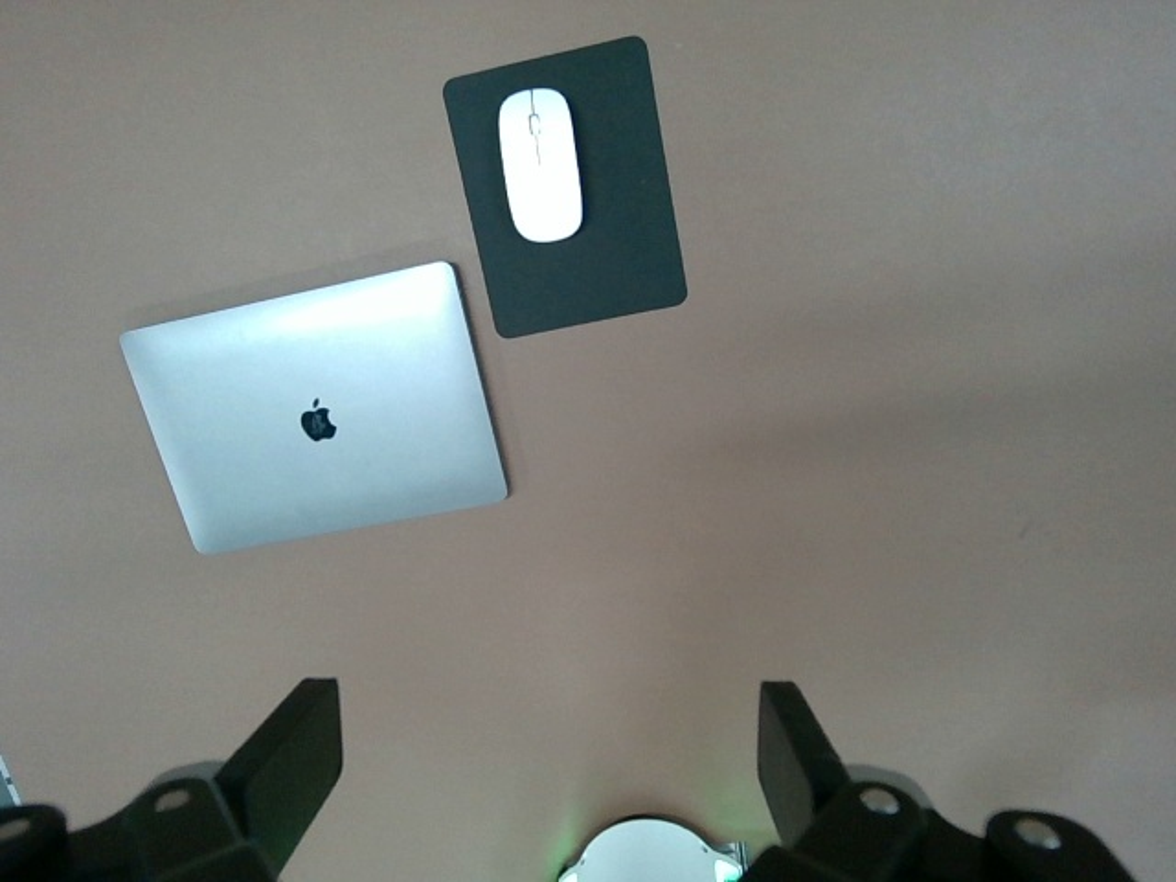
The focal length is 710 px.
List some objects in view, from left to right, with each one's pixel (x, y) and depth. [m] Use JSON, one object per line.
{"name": "silver laptop", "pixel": [359, 403], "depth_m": 0.621}
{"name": "white computer mouse", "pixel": [537, 133], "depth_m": 0.549}
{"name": "black mouse pad", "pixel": [625, 258], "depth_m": 0.589}

